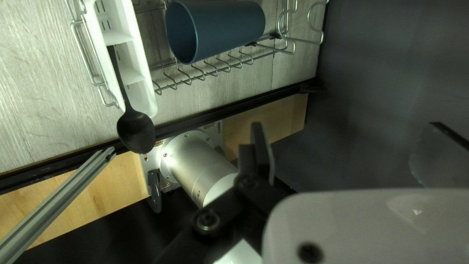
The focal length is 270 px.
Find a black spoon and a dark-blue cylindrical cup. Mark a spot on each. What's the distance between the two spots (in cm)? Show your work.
Black spoon: pixel (135, 127), depth ≈ 30.1 cm
Dark-blue cylindrical cup: pixel (212, 26), depth ≈ 37.1 cm
Offset across the image ≈ 16.5 cm
Depth offset = 37.1 − 30.1 = 7.0 cm
Total distance = √(offset across the image² + depth offset²) = √(16.5² + 7.0²) = 17.9 cm
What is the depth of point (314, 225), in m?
0.074
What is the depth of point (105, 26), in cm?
36.6
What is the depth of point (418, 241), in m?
0.068
